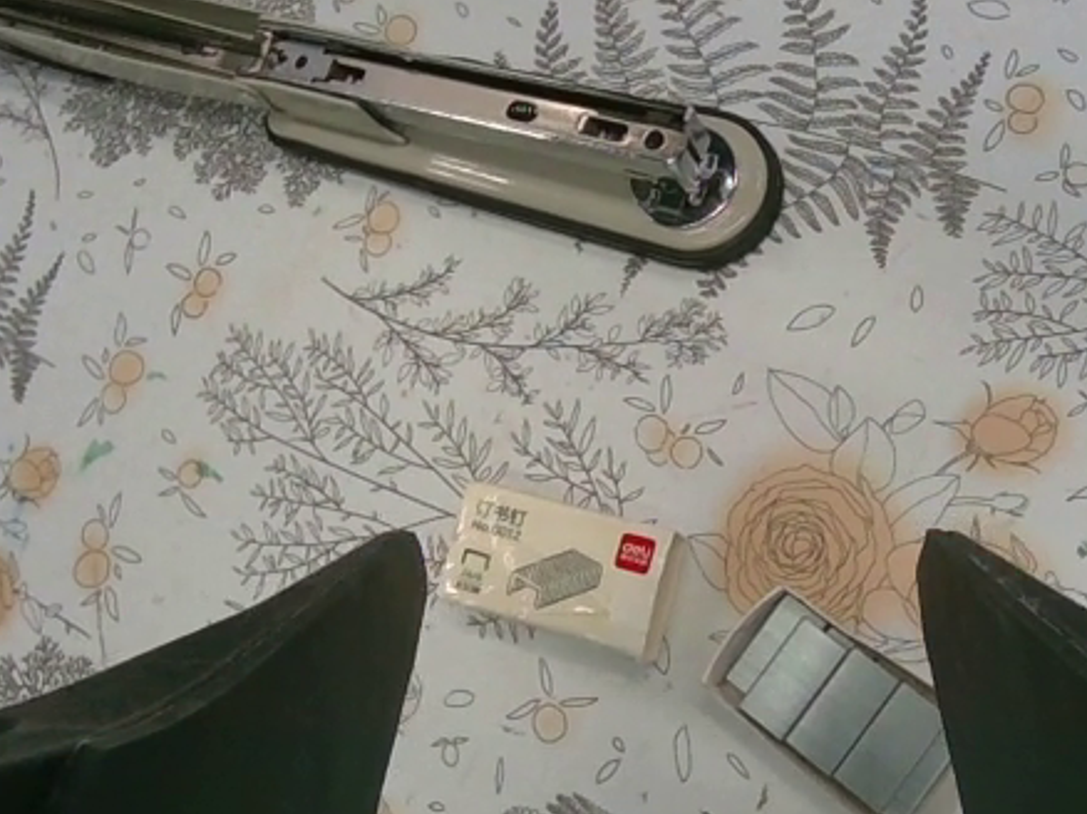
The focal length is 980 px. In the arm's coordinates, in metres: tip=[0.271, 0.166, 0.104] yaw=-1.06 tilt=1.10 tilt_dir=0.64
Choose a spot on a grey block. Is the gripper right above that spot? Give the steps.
Grey block: at (857, 691)
Spot straight below the gripper: (770, 584)
Error right in the image: about 0.021 m
Error up in the image: about -0.024 m
Image right, in the arm's axes = (cos(yaw), sin(yaw)) = (cos(-1.06), sin(-1.06)) = (0.489, -0.872)
Image up, in the arm's axes = (-sin(yaw), cos(yaw)) = (0.872, 0.489)
Move = error right * image right + error up * image up = 0.021 * (0.489, -0.872) + (-0.024) * (0.872, 0.489) = (-0.011, -0.030) m
Target = tip + move = (0.271, 0.166) + (-0.011, -0.030) = (0.260, 0.136) m
Distance to move = sqrt((-0.011)^2 + (-0.030)^2) = 0.032 m
Lined up (within 0.02 m)? 0.032 >= 0.02, so no
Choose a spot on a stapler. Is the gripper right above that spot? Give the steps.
Stapler: at (658, 179)
Spot straight below the gripper: (770, 584)
Error right in the image: about -0.020 m
Error up in the image: about 0.095 m
Image right, in the arm's axes = (cos(yaw), sin(yaw)) = (cos(-1.06), sin(-1.06)) = (0.489, -0.872)
Image up, in the arm's axes = (-sin(yaw), cos(yaw)) = (0.872, 0.489)
Move = error right * image right + error up * image up = -0.020 * (0.489, -0.872) + 0.095 * (0.872, 0.489) = (0.073, 0.064) m
Target = tip + move = (0.271, 0.166) + (0.073, 0.064) = (0.344, 0.230) m
Distance to move = sqrt(0.073^2 + 0.064^2) = 0.097 m
Lined up (within 0.02 m)? 0.097 >= 0.02, so no
